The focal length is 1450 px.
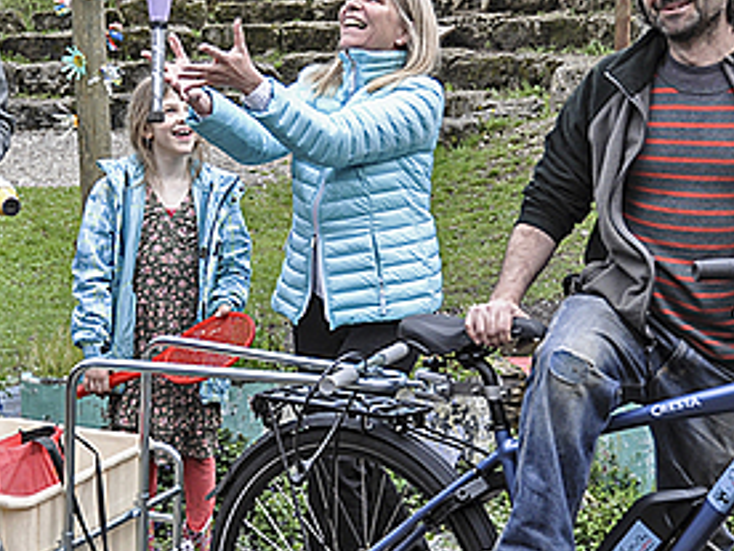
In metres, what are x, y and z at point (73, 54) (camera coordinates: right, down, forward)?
(-1.23, -0.93, 6.02)

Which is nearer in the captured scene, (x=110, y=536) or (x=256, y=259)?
(x=110, y=536)

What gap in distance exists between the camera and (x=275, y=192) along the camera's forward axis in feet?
49.0

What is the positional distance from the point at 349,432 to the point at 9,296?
25.4 feet

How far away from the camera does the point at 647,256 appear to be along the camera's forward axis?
3225 mm

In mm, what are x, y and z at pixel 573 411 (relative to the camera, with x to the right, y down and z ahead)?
(428, 284, 3085)

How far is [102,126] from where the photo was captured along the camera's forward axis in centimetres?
627

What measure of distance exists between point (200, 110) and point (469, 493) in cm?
118

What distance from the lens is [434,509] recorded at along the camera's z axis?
10.9ft

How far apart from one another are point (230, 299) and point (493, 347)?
1456 mm

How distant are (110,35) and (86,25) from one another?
0.36ft

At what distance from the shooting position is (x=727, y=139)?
3232mm

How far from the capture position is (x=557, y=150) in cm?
348

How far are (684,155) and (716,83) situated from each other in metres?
0.17

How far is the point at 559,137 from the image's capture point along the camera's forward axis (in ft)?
11.4

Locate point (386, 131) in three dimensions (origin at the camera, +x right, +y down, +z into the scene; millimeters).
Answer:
(51, -387, 3954)

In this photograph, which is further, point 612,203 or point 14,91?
point 14,91

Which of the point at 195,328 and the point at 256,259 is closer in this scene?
the point at 195,328

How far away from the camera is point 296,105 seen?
3.73m

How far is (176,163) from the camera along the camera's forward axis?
4599mm

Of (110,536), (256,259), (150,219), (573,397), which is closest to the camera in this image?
(573,397)

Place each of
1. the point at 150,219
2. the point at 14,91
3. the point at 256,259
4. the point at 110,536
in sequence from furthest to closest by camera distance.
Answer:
the point at 14,91, the point at 256,259, the point at 150,219, the point at 110,536

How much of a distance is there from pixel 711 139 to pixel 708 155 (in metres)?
0.04
